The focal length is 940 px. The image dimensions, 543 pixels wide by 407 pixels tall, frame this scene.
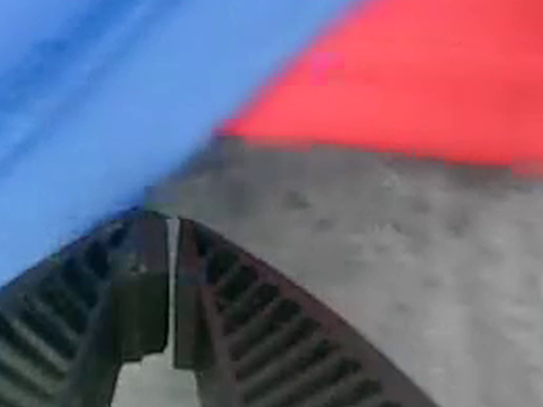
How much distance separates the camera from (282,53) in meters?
0.132

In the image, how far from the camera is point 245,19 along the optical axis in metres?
0.129

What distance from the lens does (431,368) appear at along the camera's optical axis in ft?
0.456

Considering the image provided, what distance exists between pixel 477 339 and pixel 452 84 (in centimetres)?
3.7

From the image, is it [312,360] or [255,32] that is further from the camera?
[255,32]

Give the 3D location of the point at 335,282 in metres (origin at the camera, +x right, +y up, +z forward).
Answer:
(0.009, -0.011, 0.140)

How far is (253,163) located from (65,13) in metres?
0.035

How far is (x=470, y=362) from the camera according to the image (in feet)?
0.457

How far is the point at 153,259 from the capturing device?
0.123m

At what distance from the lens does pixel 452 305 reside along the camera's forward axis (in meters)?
0.140

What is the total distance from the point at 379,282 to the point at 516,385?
24mm

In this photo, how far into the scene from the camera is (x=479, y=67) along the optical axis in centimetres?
13.6

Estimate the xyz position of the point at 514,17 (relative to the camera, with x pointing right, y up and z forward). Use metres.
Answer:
(0.035, 0.027, 0.136)

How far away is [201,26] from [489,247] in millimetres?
53

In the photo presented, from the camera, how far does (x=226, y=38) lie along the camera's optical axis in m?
0.130

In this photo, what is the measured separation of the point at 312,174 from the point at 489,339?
0.034m

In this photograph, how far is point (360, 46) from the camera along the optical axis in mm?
135

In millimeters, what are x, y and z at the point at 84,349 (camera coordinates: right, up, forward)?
(-20, -16, 105)

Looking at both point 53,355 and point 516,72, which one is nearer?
point 53,355

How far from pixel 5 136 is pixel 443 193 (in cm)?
6.3
